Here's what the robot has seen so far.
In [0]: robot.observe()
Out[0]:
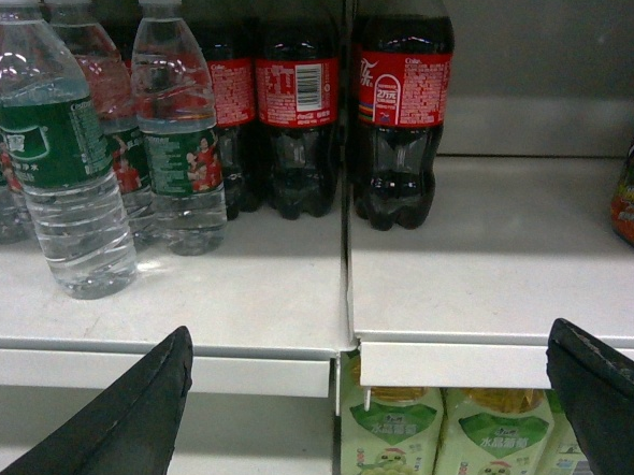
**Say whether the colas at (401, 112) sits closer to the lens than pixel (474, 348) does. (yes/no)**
no

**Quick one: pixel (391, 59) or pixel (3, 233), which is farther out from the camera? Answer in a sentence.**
That would be pixel (3, 233).

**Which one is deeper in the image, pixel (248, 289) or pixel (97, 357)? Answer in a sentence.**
The farther one is pixel (248, 289).

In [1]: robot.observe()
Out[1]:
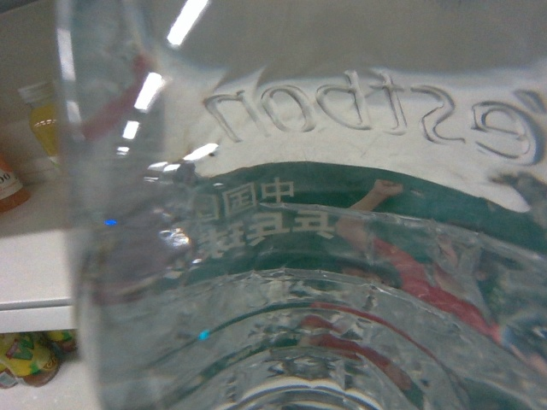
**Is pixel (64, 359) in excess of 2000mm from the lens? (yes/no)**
no

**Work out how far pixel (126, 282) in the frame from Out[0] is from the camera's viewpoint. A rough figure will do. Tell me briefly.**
Around 354mm.

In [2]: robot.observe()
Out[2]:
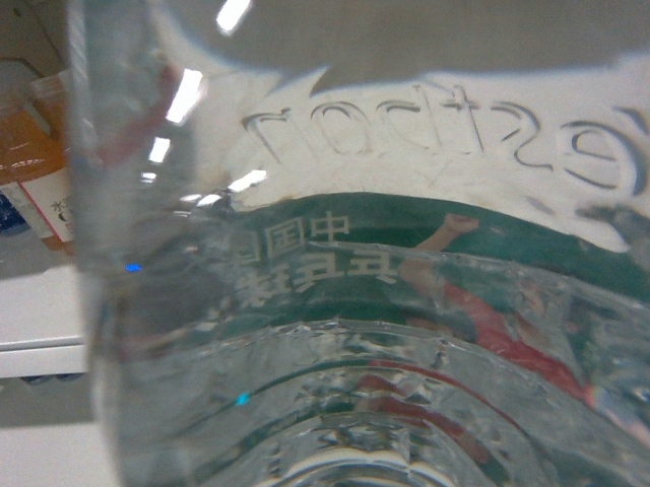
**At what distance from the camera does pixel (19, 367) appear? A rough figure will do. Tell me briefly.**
About 382mm.

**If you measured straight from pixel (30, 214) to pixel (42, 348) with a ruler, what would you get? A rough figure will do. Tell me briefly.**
roughly 211mm

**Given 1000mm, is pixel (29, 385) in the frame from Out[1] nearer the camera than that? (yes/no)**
yes

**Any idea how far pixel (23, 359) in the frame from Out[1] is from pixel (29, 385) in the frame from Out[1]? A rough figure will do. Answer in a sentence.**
My estimate is 80mm.

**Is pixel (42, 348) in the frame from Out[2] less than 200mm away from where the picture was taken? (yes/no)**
no

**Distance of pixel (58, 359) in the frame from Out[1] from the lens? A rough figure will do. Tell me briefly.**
Around 657mm.

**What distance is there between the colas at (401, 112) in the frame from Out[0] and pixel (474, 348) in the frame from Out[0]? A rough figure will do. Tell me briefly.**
About 199mm apart.

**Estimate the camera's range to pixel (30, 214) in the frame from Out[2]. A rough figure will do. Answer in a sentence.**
I'd estimate 498mm.

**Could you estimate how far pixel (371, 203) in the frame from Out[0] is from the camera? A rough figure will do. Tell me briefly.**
415mm or so.

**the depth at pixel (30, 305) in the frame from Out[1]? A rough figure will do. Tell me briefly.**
Estimated at 363mm.

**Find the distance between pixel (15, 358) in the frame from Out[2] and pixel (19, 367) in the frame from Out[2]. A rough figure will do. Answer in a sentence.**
My estimate is 10mm.

